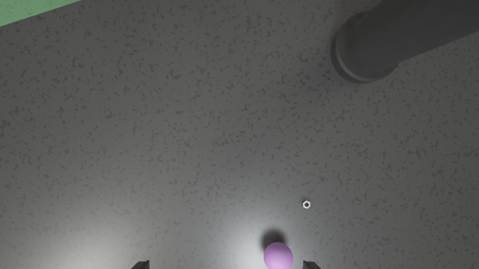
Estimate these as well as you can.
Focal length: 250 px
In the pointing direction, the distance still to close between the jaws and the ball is 16.5 centimetres.
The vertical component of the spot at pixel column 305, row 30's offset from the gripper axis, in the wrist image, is 22.2 centimetres up.
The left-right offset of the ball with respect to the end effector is 6.6 centimetres right.
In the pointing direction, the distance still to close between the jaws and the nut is 19.9 centimetres.
